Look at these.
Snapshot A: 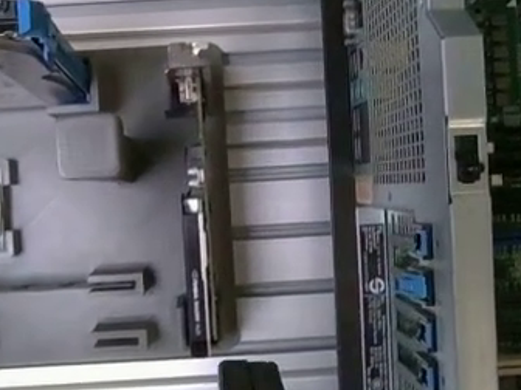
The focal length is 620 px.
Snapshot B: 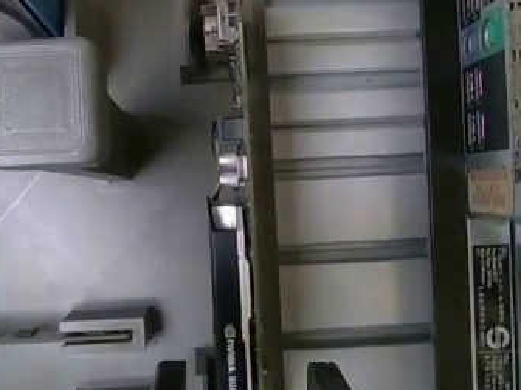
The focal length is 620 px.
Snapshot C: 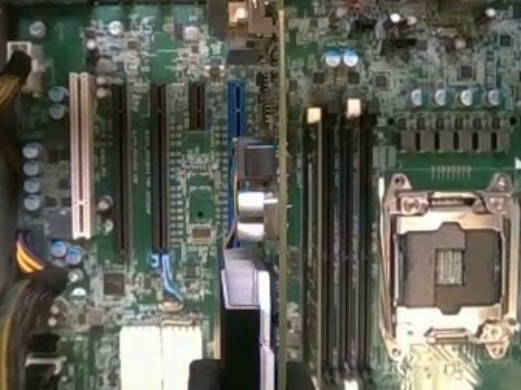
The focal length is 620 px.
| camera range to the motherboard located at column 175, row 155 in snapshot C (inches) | 13 |
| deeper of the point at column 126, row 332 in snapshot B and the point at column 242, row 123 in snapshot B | point at column 126, row 332 in snapshot B |
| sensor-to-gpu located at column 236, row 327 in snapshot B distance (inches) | 8 |
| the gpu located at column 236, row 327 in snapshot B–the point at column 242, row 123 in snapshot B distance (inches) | 3 |
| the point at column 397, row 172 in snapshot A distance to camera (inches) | 13 |
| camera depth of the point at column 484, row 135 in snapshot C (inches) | 13 |
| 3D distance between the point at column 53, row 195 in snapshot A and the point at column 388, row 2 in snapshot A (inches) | 9 |
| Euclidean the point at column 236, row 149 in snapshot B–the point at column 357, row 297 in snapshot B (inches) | 5 |
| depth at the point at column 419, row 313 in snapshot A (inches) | 11 |
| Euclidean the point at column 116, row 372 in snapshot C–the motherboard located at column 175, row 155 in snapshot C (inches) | 5 |
